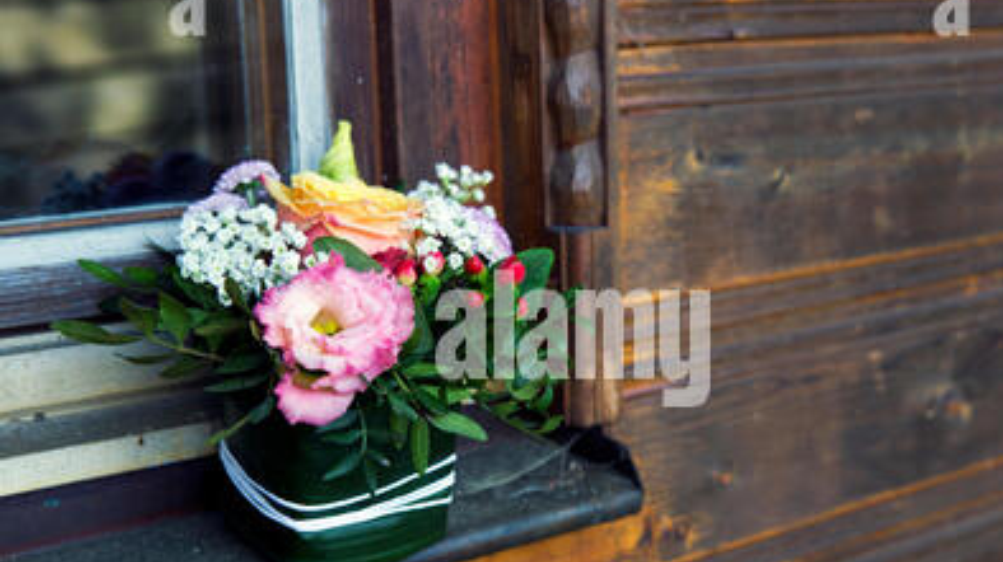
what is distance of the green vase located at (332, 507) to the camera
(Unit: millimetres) About 998 mm
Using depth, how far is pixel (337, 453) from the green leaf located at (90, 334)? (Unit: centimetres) About 13.4 cm
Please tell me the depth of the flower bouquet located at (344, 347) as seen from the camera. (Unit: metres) About 0.941 m
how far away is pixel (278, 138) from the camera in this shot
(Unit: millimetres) About 1089 mm
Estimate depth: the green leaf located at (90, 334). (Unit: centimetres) About 98.9 cm
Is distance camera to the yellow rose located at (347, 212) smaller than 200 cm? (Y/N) Y
